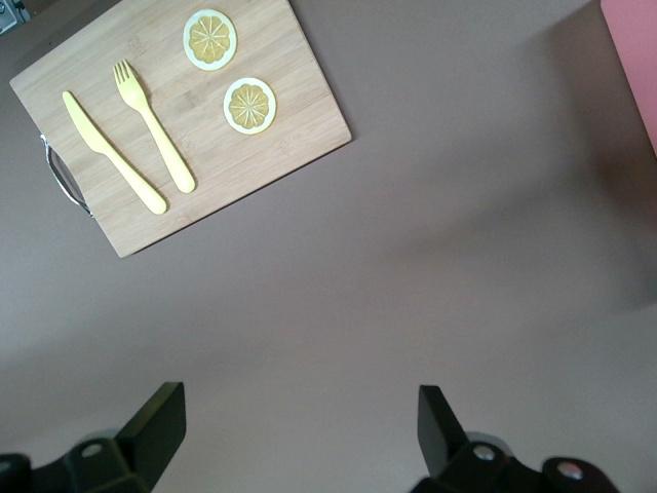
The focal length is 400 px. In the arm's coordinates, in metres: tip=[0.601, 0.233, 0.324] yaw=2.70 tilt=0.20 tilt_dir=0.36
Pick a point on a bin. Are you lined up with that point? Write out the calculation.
Bin: at (639, 61)
Where the gripper would land: (356, 229)
Gap right in the picture ≈ 0.265 m
Gap up in the picture ≈ 0.171 m
Picture right, in the arm's axes = (cos(yaw), sin(yaw)) = (cos(2.70), sin(2.70)) = (-0.904, 0.427)
Picture up, in the arm's axes = (-sin(yaw), cos(yaw)) = (-0.427, -0.904)
Move = gap right * picture right + gap up * picture up = 0.265 * (-0.904, 0.427) + 0.171 * (-0.427, -0.904) = (-0.313, -0.041) m
Target = tip + move = (0.601, 0.233) + (-0.313, -0.041) = (0.288, 0.192) m
Distance to move = sqrt((-0.313)^2 + (-0.041)^2) = 0.316 m
Lined up (within 0.02 m)? 0.316 >= 0.02, so no
